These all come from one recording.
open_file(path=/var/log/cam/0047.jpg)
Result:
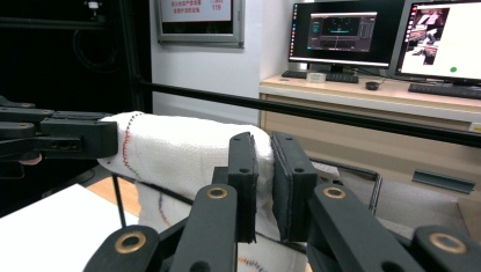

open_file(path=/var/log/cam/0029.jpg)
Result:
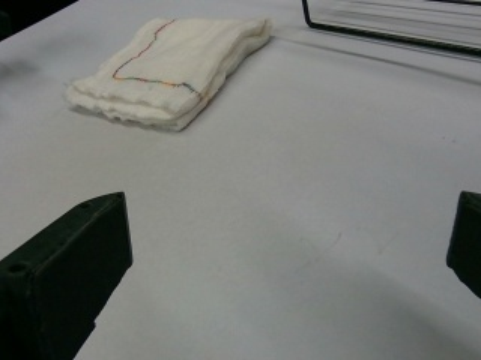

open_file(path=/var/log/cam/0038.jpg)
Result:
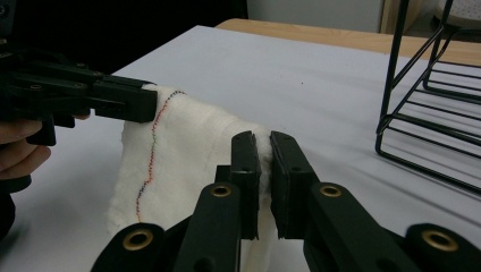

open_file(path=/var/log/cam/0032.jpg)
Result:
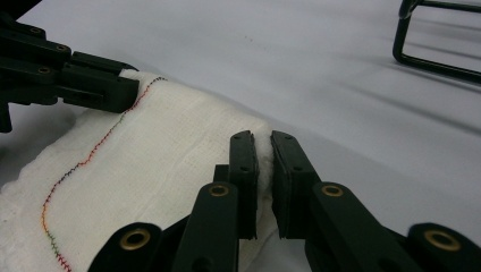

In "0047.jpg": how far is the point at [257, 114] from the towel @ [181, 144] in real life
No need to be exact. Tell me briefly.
approx 134 centimeters
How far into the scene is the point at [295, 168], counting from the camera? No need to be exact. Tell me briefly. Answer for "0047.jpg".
Roughly 8 centimeters.
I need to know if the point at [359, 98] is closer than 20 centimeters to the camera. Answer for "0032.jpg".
Yes.
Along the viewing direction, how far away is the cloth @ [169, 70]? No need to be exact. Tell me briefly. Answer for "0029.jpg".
Estimated at 26 centimeters.
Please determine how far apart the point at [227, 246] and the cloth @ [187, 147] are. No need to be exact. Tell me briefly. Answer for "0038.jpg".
roughly 11 centimeters
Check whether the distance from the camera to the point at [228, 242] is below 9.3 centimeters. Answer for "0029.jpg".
No.
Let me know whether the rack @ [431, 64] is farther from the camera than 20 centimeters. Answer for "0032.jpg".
No.
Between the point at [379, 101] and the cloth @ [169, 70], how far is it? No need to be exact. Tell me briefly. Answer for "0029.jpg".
The distance is about 16 centimeters.
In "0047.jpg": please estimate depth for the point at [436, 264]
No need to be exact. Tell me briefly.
Depth: 5 centimeters.
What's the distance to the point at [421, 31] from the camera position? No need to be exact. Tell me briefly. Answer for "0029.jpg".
23 centimeters, roughly.
